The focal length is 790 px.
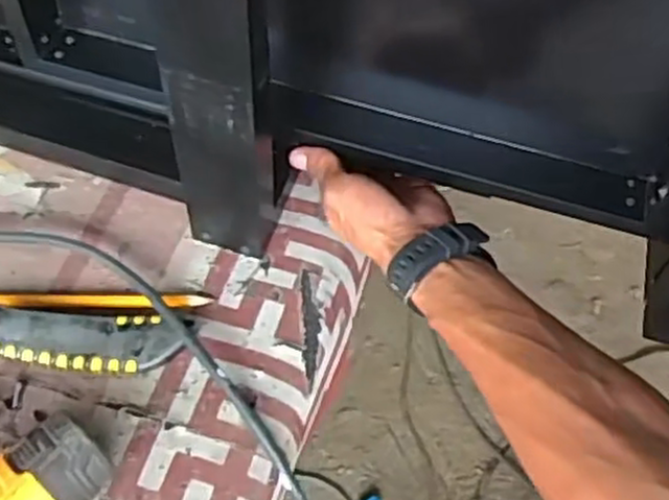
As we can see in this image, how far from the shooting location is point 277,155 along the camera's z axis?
1.764ft

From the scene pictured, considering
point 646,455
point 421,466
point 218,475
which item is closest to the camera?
point 646,455

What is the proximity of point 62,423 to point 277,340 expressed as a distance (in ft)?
0.444

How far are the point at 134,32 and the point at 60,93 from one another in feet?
0.236

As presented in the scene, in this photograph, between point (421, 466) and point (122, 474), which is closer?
point (122, 474)

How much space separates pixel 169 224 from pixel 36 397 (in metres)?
0.140

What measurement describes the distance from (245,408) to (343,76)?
236mm

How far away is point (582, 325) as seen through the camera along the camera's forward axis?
4.524ft

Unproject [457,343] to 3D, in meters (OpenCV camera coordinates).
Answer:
(0.064, 0.049, 0.413)

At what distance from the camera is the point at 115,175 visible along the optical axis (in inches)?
21.62

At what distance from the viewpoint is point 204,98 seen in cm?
40.1

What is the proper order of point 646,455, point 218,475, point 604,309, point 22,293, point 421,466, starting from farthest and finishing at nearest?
point 604,309
point 421,466
point 22,293
point 218,475
point 646,455

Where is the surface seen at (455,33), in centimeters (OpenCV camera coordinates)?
(8.9, -16.0, 56.9)

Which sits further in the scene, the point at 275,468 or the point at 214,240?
the point at 214,240

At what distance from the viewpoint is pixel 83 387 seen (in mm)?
483

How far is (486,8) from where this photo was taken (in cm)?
59.0

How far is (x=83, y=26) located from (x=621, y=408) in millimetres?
434

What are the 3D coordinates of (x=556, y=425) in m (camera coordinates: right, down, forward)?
(0.095, 0.075, 0.339)

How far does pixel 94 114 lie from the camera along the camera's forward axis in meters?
0.557

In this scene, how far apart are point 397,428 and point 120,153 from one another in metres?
0.812

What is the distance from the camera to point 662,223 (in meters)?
0.494

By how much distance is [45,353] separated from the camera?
0.473m

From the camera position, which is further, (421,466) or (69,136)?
(421,466)
